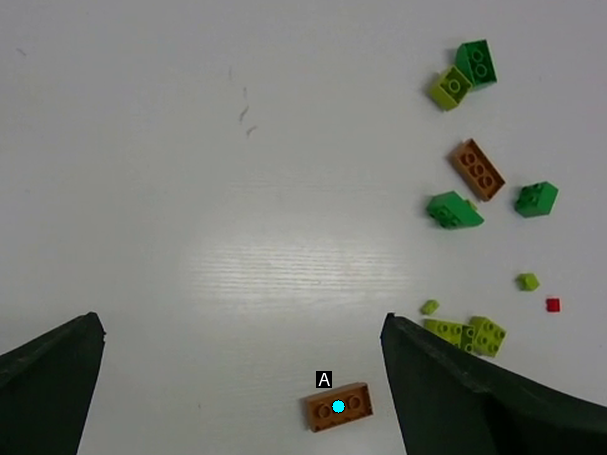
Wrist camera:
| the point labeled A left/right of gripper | right |
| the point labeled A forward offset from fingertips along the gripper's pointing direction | 11.6 centimeters |
